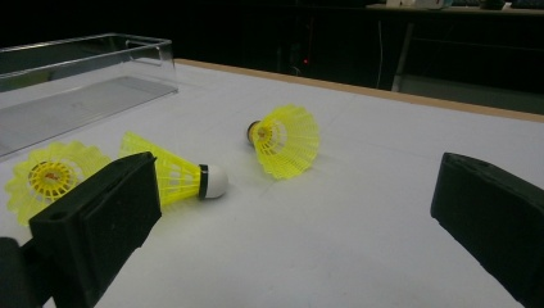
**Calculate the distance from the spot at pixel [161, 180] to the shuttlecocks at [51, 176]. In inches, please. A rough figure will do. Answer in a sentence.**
The vector from the spot at pixel [161, 180] to the shuttlecocks at [51, 176] has a length of 3 in.

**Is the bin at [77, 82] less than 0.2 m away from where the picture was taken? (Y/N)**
N

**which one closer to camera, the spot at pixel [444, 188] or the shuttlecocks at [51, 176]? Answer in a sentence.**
Of the spot at pixel [444, 188] and the shuttlecocks at [51, 176], the one in front from the camera's view is the spot at pixel [444, 188].

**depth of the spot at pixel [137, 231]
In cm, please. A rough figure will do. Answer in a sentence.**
The depth of the spot at pixel [137, 231] is 8 cm.

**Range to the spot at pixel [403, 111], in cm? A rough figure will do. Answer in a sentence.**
From where the picture was taken, the spot at pixel [403, 111] is about 38 cm away.

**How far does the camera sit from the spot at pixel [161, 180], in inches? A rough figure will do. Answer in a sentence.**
The estimated depth of the spot at pixel [161, 180] from the camera is 8 in.

